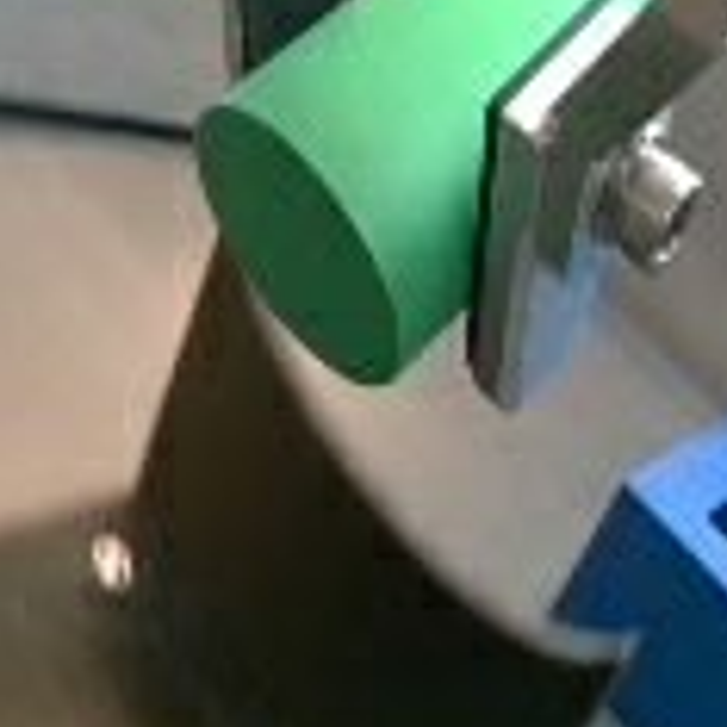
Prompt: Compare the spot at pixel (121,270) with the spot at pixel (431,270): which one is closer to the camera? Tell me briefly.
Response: The spot at pixel (431,270), it seems.

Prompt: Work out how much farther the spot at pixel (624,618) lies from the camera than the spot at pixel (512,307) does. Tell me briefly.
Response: About 18.9 centimetres further away.

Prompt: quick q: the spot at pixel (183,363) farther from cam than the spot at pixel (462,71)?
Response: Yes

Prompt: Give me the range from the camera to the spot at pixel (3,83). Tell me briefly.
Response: 37.8 centimetres or so.

